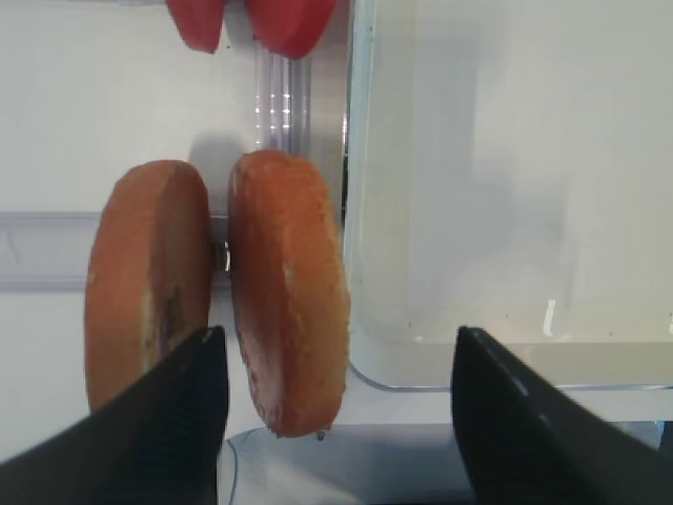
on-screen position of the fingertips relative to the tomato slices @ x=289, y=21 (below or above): below
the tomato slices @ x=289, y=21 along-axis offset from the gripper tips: 5.5 centimetres
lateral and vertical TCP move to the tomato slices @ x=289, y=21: 1.4 centimetres to the left / 7.1 centimetres up
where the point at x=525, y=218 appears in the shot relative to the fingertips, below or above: above
